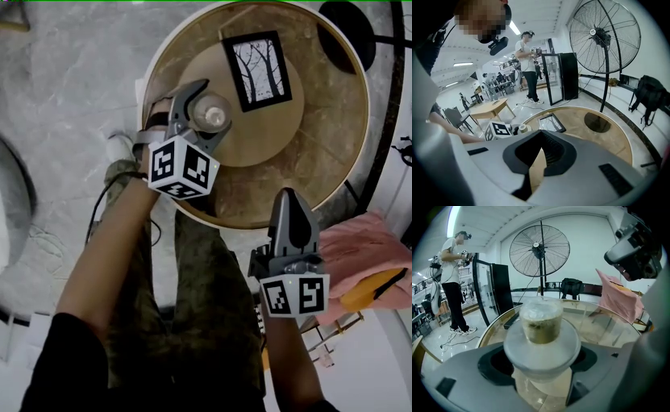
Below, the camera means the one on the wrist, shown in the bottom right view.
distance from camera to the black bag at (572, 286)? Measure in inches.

40.7 in

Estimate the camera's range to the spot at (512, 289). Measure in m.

2.054 m

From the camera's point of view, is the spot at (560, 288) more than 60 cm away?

Yes

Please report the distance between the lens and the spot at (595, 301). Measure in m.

1.130 m

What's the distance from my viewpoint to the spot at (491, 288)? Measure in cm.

87.0 cm

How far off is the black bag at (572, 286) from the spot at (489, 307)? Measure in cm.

151.6 cm

